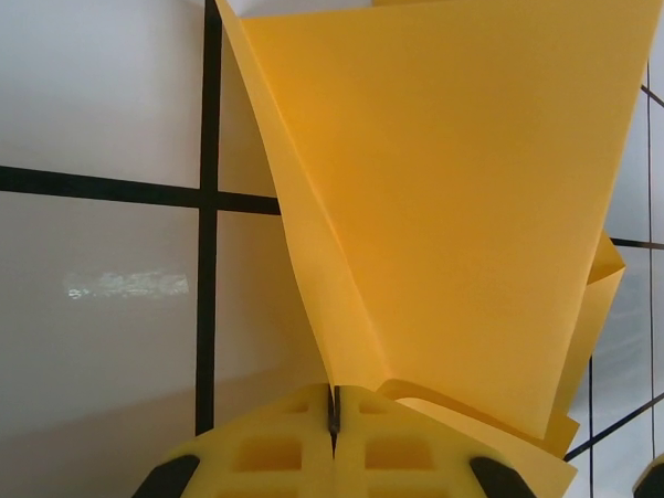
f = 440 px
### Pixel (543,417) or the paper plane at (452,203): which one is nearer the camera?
The closer one is the paper plane at (452,203).

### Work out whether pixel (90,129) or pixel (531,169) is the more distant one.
Pixel (531,169), it's more distant.

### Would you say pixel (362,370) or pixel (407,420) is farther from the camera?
Pixel (362,370) sits farther back.

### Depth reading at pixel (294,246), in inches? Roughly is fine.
Around 4 inches.

